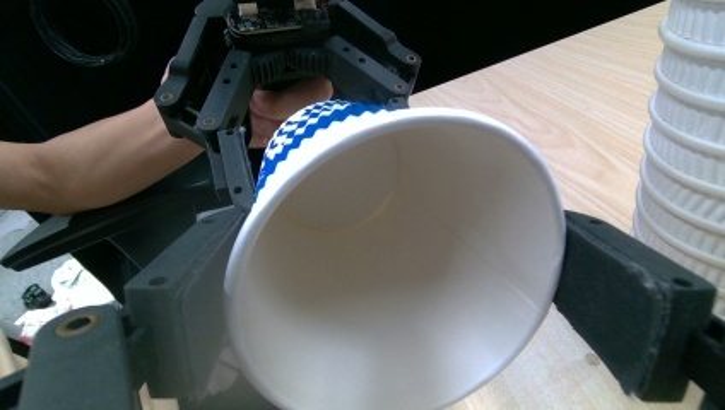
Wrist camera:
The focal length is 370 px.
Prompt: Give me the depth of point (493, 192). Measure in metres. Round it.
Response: 0.09 metres

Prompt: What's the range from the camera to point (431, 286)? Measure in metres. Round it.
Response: 0.11 metres

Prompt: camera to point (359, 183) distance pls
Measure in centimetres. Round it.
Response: 13 centimetres

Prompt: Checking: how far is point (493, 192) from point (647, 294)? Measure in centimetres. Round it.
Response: 4 centimetres

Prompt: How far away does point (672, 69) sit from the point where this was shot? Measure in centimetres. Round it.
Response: 12 centimetres

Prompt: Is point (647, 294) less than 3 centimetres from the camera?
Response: nope

